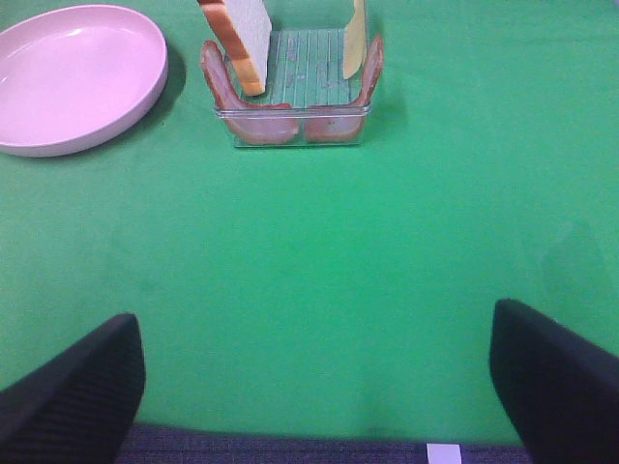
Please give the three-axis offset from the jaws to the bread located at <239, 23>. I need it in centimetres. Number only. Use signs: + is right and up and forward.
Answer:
-5.4, +7.6, +36.0
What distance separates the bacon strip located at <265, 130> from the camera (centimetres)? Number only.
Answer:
41.9
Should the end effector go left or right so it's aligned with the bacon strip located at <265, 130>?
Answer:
left
